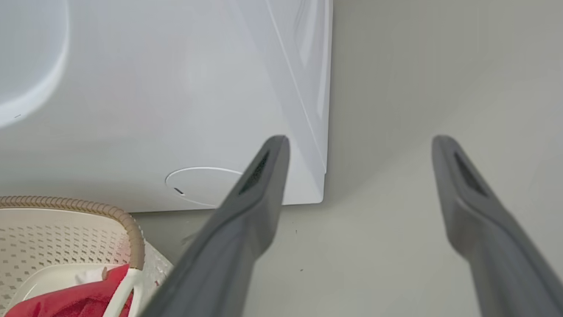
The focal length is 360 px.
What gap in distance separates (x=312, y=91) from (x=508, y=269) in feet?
1.333

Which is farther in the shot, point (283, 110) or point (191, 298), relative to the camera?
point (283, 110)

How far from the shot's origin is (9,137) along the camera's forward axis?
0.396 metres

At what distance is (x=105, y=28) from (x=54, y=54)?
75 millimetres

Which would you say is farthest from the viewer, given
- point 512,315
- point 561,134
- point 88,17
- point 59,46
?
point 561,134

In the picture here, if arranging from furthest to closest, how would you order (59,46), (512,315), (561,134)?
(561,134) → (59,46) → (512,315)

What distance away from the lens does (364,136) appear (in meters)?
0.555

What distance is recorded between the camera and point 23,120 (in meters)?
0.365

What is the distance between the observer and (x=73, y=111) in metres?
0.346

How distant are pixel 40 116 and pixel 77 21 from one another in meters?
0.137

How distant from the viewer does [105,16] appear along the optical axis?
250mm

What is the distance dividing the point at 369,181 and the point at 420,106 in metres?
0.157

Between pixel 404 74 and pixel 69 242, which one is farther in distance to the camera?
pixel 404 74

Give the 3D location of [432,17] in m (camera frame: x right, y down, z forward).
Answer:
(0.292, -0.277, 0.651)

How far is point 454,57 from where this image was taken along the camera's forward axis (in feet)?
1.915

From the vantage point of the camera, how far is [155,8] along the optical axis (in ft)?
0.788

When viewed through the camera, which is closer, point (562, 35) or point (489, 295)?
point (489, 295)

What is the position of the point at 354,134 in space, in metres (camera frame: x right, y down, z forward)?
(0.114, -0.038, 0.562)

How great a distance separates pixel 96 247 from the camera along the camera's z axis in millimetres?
501

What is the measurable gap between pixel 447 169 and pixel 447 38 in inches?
24.39

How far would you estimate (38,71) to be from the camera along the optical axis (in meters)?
0.334

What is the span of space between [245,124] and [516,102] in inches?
16.93

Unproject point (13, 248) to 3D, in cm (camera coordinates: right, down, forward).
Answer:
(-33.7, 11.2, 53.3)
